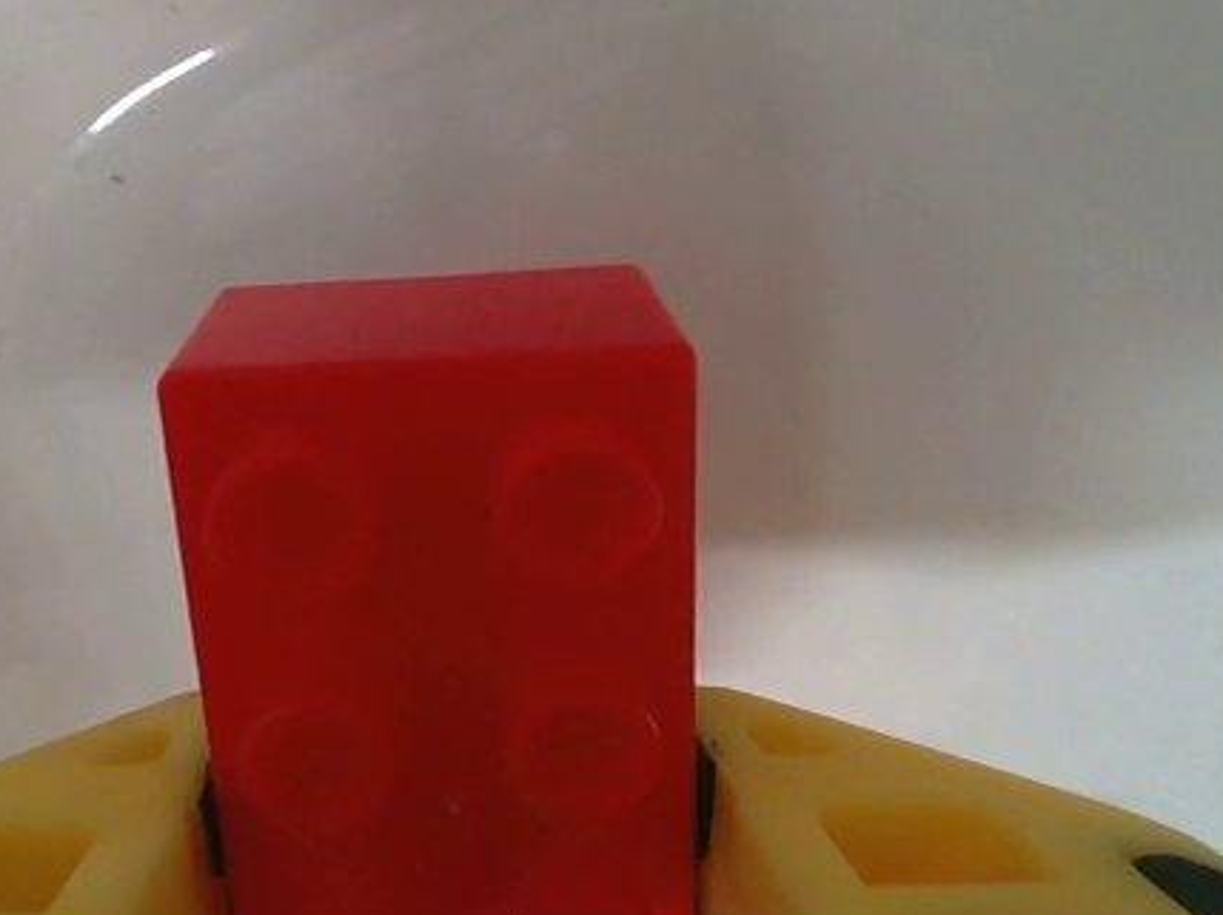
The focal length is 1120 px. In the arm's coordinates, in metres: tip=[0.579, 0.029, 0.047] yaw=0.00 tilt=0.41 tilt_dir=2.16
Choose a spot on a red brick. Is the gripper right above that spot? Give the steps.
Red brick: pixel (440, 545)
Where the gripper would land: (461, 739)
Offset right in the picture ≈ 0.003 m
Offset up in the picture ≈ 0.023 m
Picture right, in the arm's axes = (cos(yaw), sin(yaw)) = (cos(0.00), sin(0.00)) = (1.000, 0.000)
Picture up, in the arm's axes = (-sin(yaw), cos(yaw)) = (0.000, 1.000)
Move = offset right × picture right + offset up × picture up = 0.003 × (1.000, 0.000) + 0.023 × (0.000, 1.000) = (0.003, 0.023) m
Goal = tip + move = (0.579, 0.029) + (0.003, 0.023) = (0.582, 0.052) m
Distance to move = √(0.003² + 0.023²) = 0.023 m
Lined up (within 0.02 m)? 0.023 ≥ 0.02, so no
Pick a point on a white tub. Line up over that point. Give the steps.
White tub: pixel (896, 61)
Where the gripper would land: (461, 739)
Offset right in the picture ≈ 0.036 m
Offset up in the picture ≈ 0.057 m
Picture right, in the arm's axes = (cos(yaw), sin(yaw)) = (cos(0.00), sin(0.00)) = (1.000, 0.000)
Picture up, in the arm's axes = (-sin(yaw), cos(yaw)) = (0.000, 1.000)
Move = offset right × picture right + offset up × picture up = 0.036 × (1.000, 0.000) + 0.057 × (0.000, 1.000) = (0.036, 0.057) m
Goal = tip + move = (0.579, 0.029) + (0.036, 0.057) = (0.615, 0.086) m
Distance to move = √(0.036² + 0.057²) = 0.067 m
Lined up before moving (within 0.02 m)? 0.067 ≥ 0.02, so no
